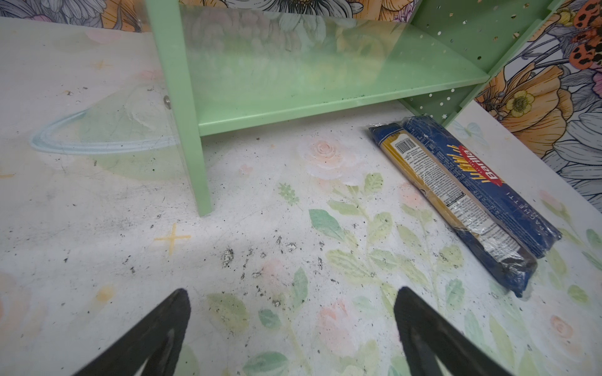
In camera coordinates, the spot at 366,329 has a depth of 21 cm.
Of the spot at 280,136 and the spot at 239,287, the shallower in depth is the spot at 239,287.
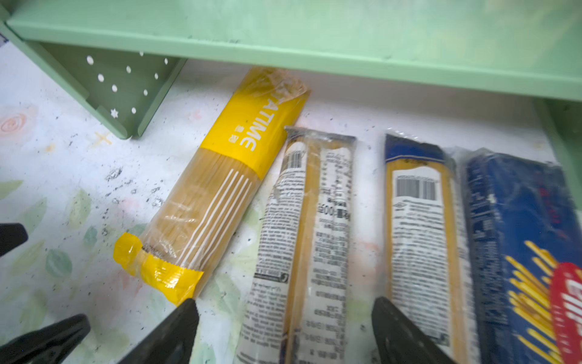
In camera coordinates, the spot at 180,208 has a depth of 18 cm.
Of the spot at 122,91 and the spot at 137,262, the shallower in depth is the spot at 137,262.
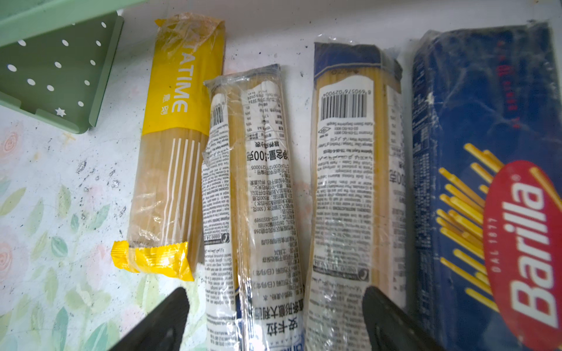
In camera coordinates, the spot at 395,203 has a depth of 13 cm.
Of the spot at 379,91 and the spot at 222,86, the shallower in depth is the spot at 379,91.
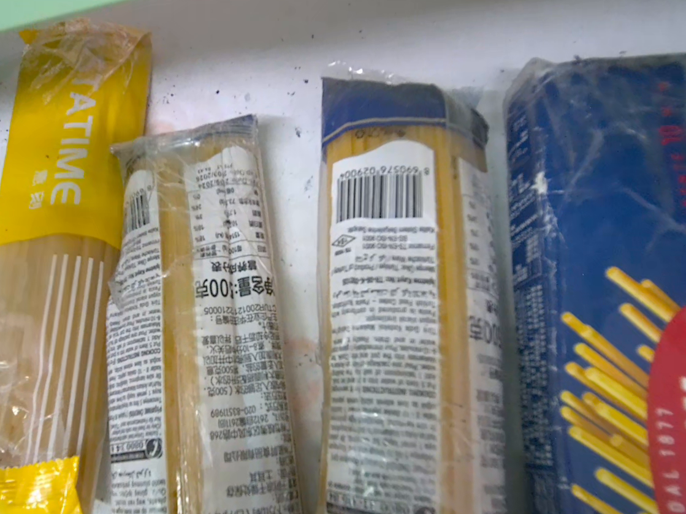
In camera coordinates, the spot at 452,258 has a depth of 16 cm.
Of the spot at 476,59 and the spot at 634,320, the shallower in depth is the spot at 634,320.
